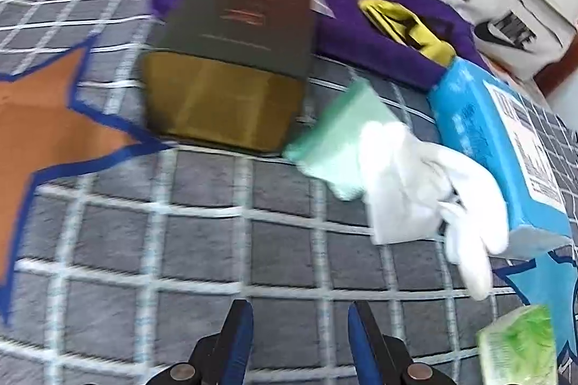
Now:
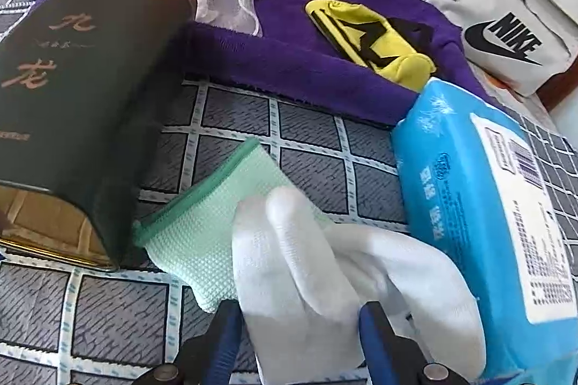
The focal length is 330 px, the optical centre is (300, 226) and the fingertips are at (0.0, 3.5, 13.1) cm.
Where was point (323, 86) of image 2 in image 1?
[387, 59]
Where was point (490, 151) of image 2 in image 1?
[498, 104]
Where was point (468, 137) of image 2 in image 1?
[484, 95]
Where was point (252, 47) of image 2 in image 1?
[343, 29]
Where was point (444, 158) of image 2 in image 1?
[469, 107]
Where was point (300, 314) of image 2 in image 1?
[400, 200]
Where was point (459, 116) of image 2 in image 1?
[477, 82]
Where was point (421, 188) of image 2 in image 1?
[453, 127]
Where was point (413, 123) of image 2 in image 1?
[445, 87]
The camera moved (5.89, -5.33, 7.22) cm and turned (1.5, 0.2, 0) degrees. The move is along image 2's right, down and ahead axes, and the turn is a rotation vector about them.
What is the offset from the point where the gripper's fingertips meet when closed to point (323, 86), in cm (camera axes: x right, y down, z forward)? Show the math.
Match in image 1: (387, 59)
Lens distortion: too large to triangulate
Depth ≈ 17.6 cm
Right of the camera ≈ 1.3 cm
Down from the camera ≈ -8.0 cm
Offset = (right, down, depth) − fingertips = (1.3, -8.0, 17.6) − (0.0, 3.5, 13.1) = (1.3, -11.5, 4.5) cm
Between the fingers? no
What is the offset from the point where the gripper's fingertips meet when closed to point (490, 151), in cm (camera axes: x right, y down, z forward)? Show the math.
Match in image 1: (498, 104)
Lens distortion: too large to triangulate
Depth ≈ 14.7 cm
Right of the camera ≈ 9.8 cm
Down from the camera ≈ -3.9 cm
Offset = (right, down, depth) − fingertips = (9.8, -3.9, 14.7) − (0.0, 3.5, 13.1) = (9.8, -7.4, 1.6) cm
Between the fingers? no
